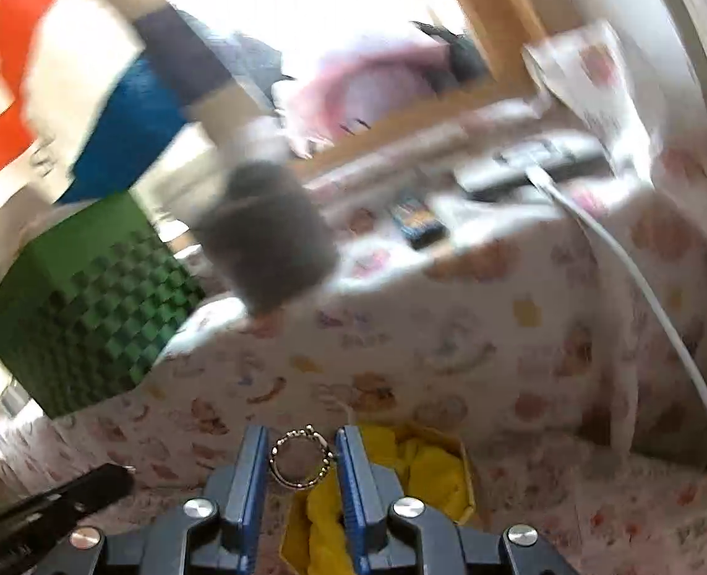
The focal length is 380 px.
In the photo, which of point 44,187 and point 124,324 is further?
point 44,187

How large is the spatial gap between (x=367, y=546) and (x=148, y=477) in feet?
1.221

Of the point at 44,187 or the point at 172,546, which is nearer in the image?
the point at 172,546

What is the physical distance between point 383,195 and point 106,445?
0.362 m

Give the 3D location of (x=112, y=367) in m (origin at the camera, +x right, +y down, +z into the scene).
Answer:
(-0.168, 0.053, 0.222)

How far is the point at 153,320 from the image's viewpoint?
0.880 ft

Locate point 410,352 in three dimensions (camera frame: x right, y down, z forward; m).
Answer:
(0.031, 0.035, 0.204)

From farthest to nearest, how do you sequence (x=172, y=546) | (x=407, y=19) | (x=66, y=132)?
(x=407, y=19), (x=66, y=132), (x=172, y=546)

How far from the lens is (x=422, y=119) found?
0.295 meters

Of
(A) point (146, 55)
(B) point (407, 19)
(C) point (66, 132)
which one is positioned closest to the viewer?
(A) point (146, 55)

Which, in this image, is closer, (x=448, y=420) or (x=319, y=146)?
(x=448, y=420)

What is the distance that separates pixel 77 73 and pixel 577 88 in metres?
0.334

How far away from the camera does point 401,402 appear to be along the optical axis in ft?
0.756

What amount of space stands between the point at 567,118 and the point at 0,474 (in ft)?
3.214

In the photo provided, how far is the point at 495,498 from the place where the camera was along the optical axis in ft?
0.643

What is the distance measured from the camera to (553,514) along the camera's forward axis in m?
0.168

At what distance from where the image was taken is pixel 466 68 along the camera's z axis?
1.027 feet

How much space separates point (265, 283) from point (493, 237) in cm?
13.3

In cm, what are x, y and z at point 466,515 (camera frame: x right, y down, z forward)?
(5.7, 10.4, 15.0)

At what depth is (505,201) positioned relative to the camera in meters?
0.192

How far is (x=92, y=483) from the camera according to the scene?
139 mm

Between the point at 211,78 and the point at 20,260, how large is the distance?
0.173 m

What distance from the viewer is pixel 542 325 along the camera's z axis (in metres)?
0.189
